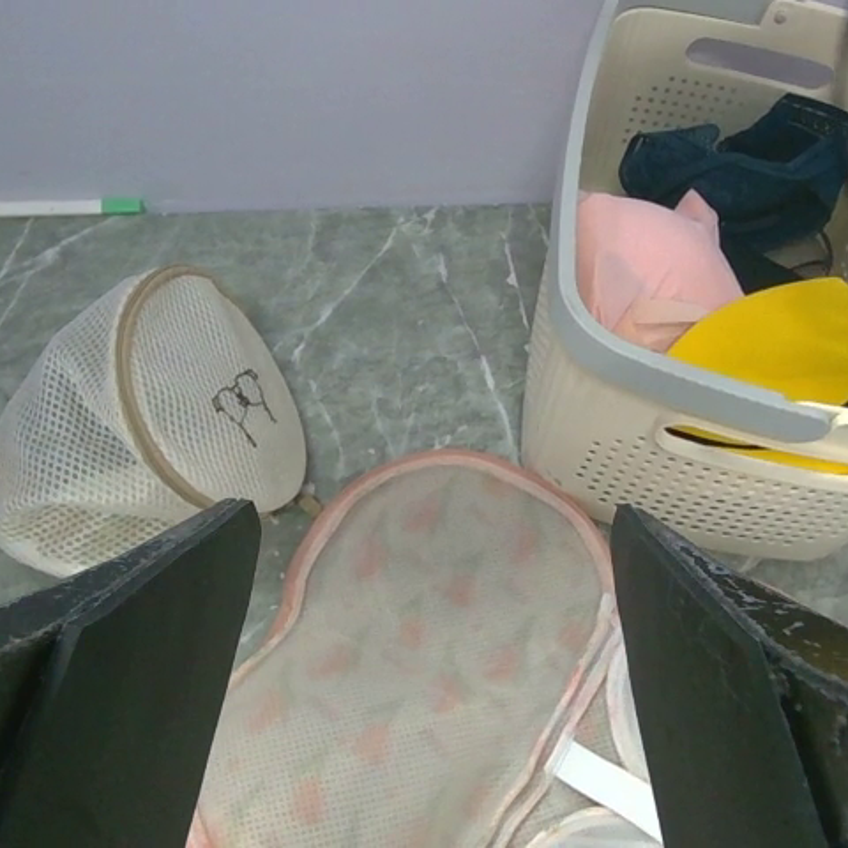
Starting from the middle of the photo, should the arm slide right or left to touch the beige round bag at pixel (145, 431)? Left
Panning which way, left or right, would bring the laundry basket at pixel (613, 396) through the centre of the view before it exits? Right
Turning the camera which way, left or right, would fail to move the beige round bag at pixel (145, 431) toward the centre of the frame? Right
